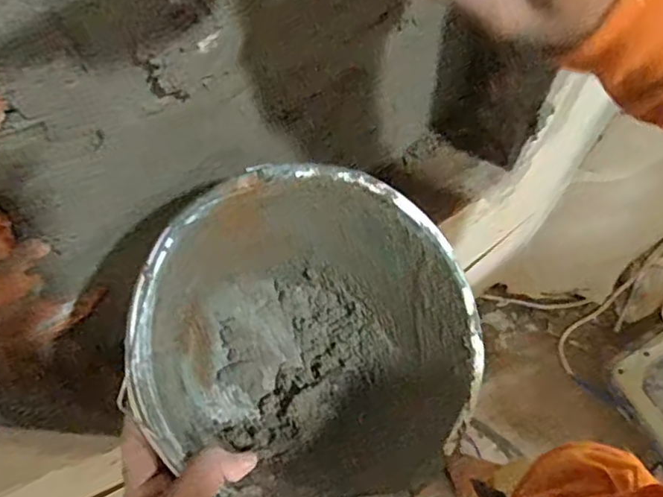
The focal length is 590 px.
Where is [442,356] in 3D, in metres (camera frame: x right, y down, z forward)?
(0.089, 0.087, 0.472)

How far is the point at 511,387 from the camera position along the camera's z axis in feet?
5.01

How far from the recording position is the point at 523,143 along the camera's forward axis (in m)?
0.64

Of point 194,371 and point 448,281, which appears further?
point 194,371

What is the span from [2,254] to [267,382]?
241 mm

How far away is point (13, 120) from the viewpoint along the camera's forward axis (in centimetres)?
33.5

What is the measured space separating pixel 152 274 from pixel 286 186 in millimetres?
117

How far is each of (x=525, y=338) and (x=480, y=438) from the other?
0.29 m

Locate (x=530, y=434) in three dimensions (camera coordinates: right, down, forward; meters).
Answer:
(0.513, 0.480, 1.502)

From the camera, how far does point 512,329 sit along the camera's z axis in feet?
4.98

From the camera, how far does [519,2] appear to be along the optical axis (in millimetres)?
257

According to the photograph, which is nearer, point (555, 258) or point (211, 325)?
point (211, 325)

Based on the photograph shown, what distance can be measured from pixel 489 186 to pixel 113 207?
1.420 feet

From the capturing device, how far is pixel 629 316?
4.834ft

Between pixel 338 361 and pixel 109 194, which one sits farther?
pixel 338 361

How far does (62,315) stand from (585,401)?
1332mm

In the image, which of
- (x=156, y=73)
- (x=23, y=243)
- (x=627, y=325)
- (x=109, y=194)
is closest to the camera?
(x=156, y=73)

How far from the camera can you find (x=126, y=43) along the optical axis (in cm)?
34.1

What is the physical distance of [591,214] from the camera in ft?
4.67

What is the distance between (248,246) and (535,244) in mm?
1075

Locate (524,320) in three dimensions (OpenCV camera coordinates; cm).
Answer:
(49.7, 18.5, 150.5)

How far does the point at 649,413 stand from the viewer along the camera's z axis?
119.9cm

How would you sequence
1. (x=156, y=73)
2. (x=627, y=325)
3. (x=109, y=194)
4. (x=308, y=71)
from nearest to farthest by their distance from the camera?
(x=156, y=73) → (x=109, y=194) → (x=308, y=71) → (x=627, y=325)
